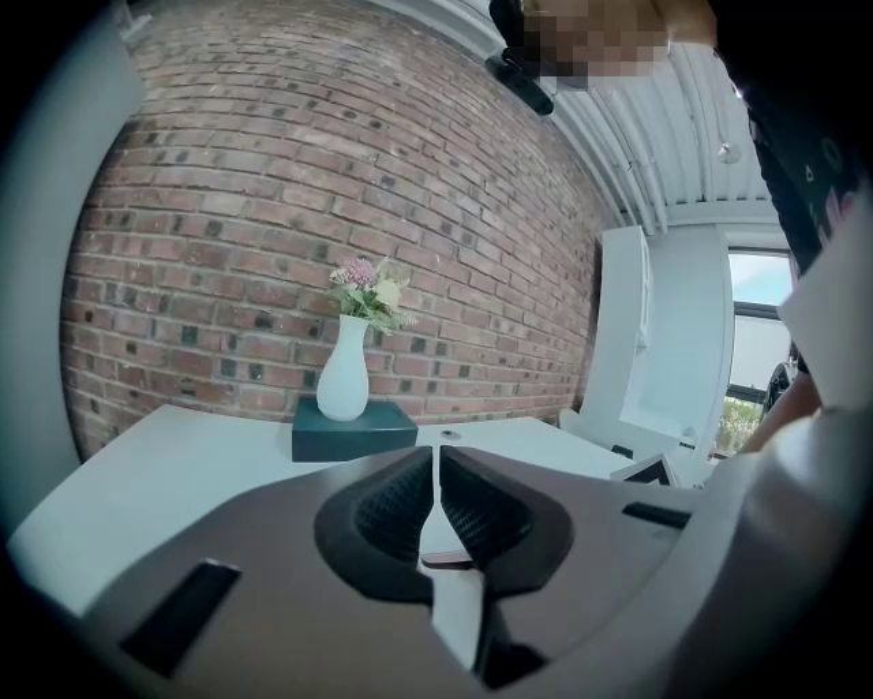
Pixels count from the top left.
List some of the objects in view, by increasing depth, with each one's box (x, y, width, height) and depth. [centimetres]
flower bouquet: [330, 257, 87, 77], 34.8 cm
white vase: [316, 315, 52, 107], 37.7 cm
dark green box: [292, 396, 125, 67], 39.7 cm

